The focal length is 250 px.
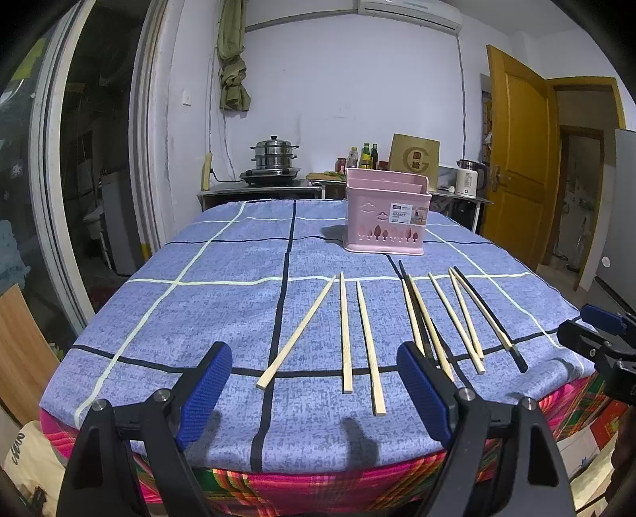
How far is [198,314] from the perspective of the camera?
0.247 m

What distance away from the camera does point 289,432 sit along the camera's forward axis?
13.2 centimetres

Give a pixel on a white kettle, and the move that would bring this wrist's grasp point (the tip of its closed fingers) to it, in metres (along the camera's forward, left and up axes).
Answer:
[469,179], offset (1.056, -0.942, 0.638)

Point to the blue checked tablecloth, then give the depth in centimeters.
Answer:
(223,318), 24.3 centimeters

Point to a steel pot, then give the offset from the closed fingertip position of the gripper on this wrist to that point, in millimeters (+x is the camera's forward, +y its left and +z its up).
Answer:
(274, 157), offset (1217, 247, 769)

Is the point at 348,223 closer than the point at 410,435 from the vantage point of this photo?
No

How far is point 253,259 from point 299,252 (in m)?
0.075

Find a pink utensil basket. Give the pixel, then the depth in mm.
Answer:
(386, 217), 387 mm

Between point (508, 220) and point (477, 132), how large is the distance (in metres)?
0.765

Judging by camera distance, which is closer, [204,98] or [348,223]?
[348,223]

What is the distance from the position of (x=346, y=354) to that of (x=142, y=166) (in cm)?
132.2

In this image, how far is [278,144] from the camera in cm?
131.8

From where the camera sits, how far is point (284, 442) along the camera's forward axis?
0.121 metres

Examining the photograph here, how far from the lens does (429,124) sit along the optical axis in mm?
1425

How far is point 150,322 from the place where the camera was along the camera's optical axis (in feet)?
0.746

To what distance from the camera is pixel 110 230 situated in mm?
1376

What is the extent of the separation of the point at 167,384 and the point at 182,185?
1274mm

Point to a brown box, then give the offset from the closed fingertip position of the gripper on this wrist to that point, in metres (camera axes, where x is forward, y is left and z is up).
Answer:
(415, 159), offset (1.050, -0.568, 0.705)

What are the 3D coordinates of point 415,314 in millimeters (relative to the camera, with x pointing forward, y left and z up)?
(255, -112, -40)

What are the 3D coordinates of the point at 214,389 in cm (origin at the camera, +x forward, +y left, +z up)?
(8.5, 4.0, -4.4)

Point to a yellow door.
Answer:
(517, 159)

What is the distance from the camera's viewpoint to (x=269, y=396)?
164 mm

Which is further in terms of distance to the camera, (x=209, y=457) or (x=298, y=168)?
(x=298, y=168)
